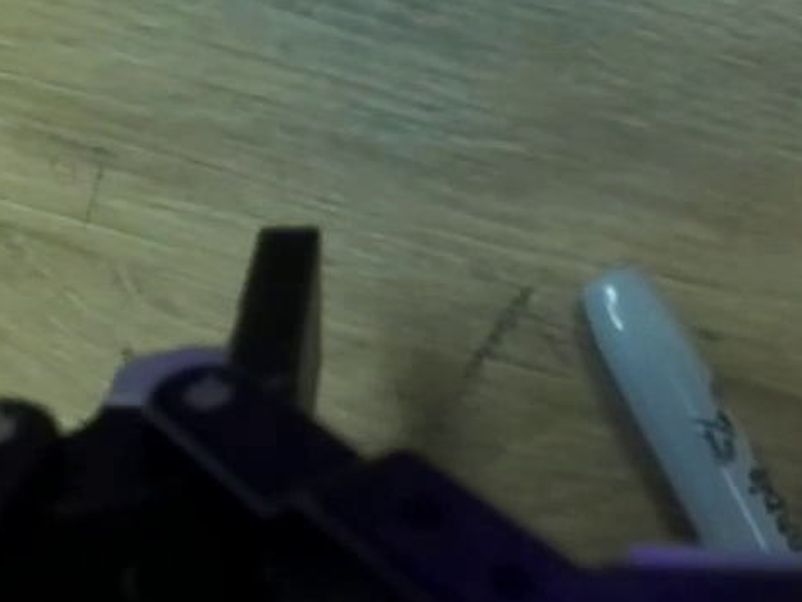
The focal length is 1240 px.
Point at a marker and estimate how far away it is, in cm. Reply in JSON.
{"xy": [651, 362], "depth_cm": 21.7}
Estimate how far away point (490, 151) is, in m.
0.237
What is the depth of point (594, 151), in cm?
23.4
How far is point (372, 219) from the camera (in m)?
0.240
